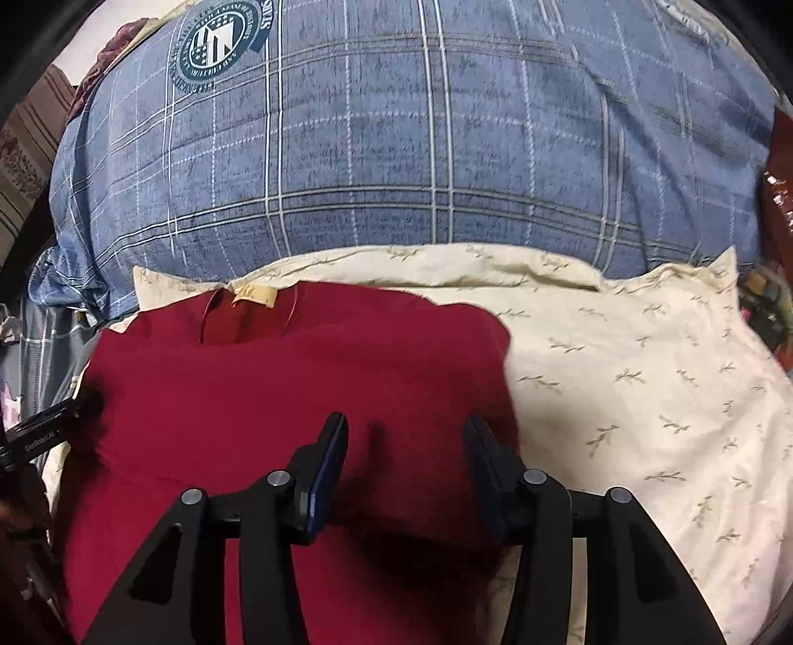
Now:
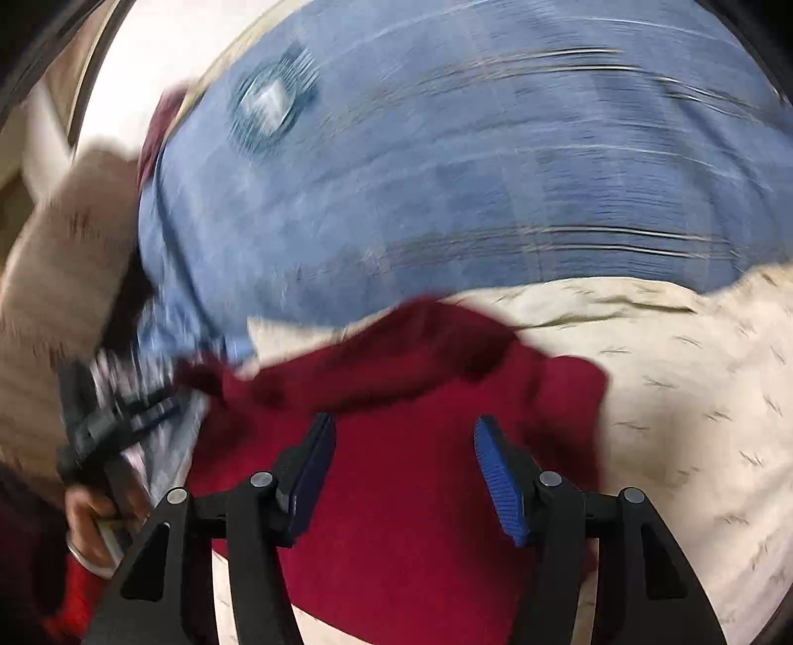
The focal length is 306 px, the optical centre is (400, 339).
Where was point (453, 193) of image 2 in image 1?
[368, 145]
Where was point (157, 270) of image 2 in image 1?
[60, 210]
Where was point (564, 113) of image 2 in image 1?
[498, 90]
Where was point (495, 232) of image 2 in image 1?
[403, 188]
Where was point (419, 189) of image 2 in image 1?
[335, 138]
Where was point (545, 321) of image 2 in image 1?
[441, 282]
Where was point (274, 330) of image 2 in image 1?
[158, 283]
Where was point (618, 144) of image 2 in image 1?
[544, 125]
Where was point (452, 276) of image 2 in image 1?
[349, 227]
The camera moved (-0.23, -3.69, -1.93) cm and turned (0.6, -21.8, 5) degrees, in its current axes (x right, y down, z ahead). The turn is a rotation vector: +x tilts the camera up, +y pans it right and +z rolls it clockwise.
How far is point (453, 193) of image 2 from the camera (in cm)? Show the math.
In image 1: (368, 145)
Lens distortion: too large to triangulate
Depth by eye ≈ 23.5 cm
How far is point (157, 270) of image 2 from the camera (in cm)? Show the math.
In image 1: (60, 210)
Lens distortion: too large to triangulate
Depth by eye ≈ 48.9 cm
